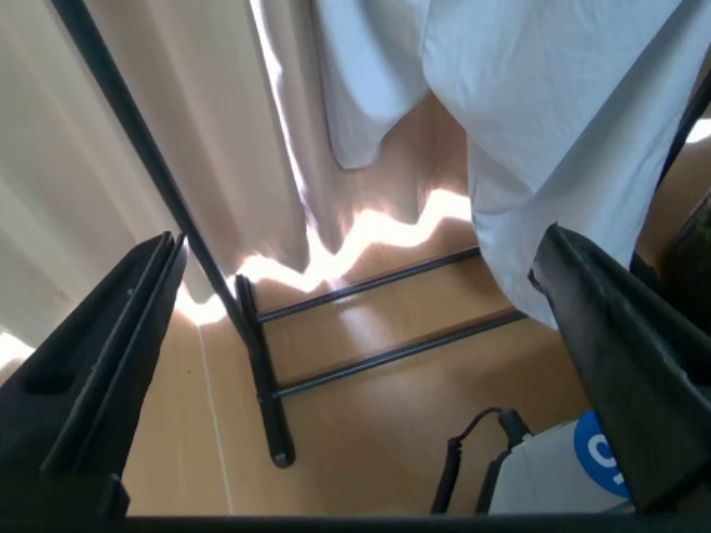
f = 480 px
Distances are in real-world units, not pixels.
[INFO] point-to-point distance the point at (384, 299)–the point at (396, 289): 1.3 in.
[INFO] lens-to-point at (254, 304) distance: 40.1 in.
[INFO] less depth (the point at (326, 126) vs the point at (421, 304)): The point at (326, 126).
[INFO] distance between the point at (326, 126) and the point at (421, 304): 16.1 in.
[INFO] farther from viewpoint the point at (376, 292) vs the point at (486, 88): The point at (376, 292).
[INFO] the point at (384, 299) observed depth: 39.6 in.
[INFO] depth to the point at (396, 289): 40.0 in.
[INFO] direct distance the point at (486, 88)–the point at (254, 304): 27.9 in.
